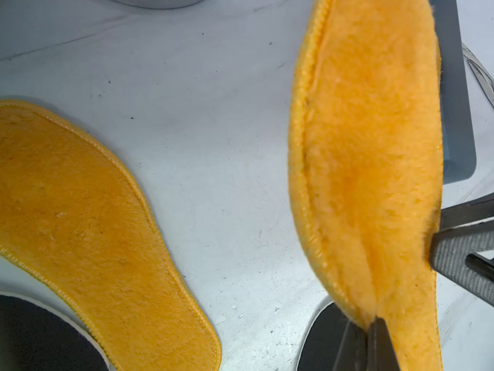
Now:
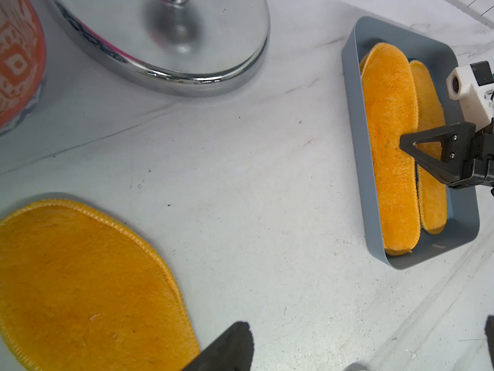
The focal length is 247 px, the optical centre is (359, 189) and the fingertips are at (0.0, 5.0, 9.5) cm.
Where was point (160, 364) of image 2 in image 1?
[130, 266]
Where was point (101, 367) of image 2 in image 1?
[71, 261]
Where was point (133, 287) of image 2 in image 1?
[97, 191]
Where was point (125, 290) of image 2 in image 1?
[89, 193]
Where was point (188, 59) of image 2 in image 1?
out of view
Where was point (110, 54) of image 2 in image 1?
out of view
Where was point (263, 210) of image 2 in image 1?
[232, 132]
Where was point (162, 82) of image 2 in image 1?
out of view
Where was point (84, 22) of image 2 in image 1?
out of view
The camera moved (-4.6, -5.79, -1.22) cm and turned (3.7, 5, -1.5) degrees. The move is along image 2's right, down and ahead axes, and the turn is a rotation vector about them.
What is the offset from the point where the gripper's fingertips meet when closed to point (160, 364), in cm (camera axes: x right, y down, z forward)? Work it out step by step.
Same point in image 1: (130, 266)
Lens distortion: small
With the camera's turn undone = (130, 266) rotated by (-3.7, -5, 1.5) degrees = (78, 285)
Shift in x = 78 - 160 = -82 px
Pixels from centre = 78 - 359 = -281 px
Depth = (focal length · move right - pixels from centre · move ahead) / shift = (247 · (-4.6) - (-281) · (-1.22)) / (-82) = (-1136.2 - 342.82) / (-82) = -1479.02 / (-82) = 18.0 cm
Right of the camera ≈ -14.6 cm
Down from the camera ≈ 12.0 cm
Offset = (right, down, depth) - fingertips = (-14.6, 12.0, 18.0) - (0.0, 5.0, 9.5) = (-14.6, 7.0, 8.5) cm
Would closing now pinch that exact spot? no
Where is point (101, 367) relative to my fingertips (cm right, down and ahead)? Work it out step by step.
Same point in image 1: (71, 261)
Lens distortion: small
With the camera's turn undone = (71, 261) rotated by (-3.7, -5, 1.5) degrees = (4, 279)
Shift in x = 4 - 101 = -97 px
Pixels from centre = 4 - 359 = -355 px
Depth = (focal length · move right - pixels from centre · move ahead) / shift = (247 · (-4.6) - (-355) · (-1.22)) / (-97) = (-1136.2 - 433.1) / (-97) = -1569.3 / (-97) = 16.2 cm
Right of the camera ≈ -17.0 cm
Down from the camera ≈ 11.0 cm
Offset = (right, down, depth) - fingertips = (-17.0, 11.0, 16.2) - (0.0, 5.0, 9.5) = (-17.0, 6.0, 6.7) cm
Would closing now pinch that exact spot? no
